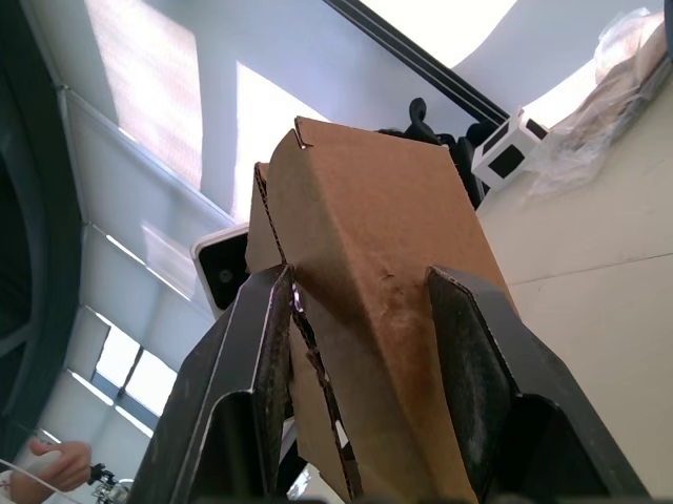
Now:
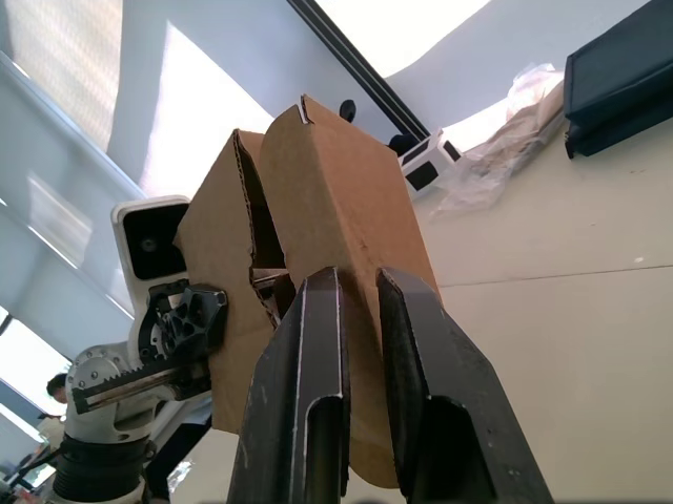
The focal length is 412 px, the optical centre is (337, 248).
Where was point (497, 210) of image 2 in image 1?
[600, 184]
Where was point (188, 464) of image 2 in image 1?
[305, 479]
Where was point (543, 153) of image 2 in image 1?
[649, 111]
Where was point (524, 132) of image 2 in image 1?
[621, 92]
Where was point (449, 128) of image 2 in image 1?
[530, 105]
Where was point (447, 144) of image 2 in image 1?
[530, 122]
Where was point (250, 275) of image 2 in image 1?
moved
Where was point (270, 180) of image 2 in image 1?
moved
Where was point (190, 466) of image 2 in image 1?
[307, 482]
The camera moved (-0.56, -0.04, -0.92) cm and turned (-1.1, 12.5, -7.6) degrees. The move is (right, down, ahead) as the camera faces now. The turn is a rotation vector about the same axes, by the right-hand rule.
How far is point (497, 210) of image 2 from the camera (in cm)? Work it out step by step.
Same point in image 1: (600, 184)
Lens distortion: small
Corrected for the turn = (600, 184) rotated by (1.1, -12.5, 7.6) degrees = (494, 209)
Parallax in x = 494 − 497 = -3 px, too small to triangulate
Estimated depth ≈ 48.9 cm
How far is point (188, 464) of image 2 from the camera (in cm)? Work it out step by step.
Same point in image 1: (305, 479)
Lens distortion: small
Corrected for the turn = (305, 479) rotated by (1.1, -12.5, 7.6) degrees = (181, 467)
Parallax in x = 181 − 188 = -7 px, too small to triangulate
Estimated depth ≈ 66.8 cm
